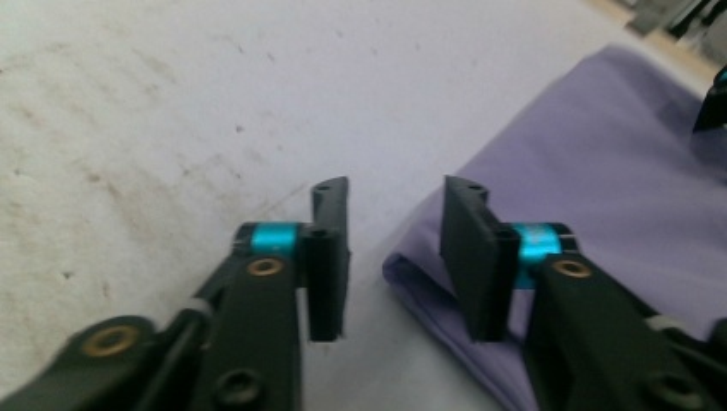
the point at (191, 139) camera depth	13.0 centimetres
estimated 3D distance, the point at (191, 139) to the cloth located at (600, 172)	18.3 centimetres
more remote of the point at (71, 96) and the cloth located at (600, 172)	The cloth located at (600, 172)
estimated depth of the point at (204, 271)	10.8 centimetres
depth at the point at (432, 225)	12.4 centimetres
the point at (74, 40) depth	14.0 centimetres
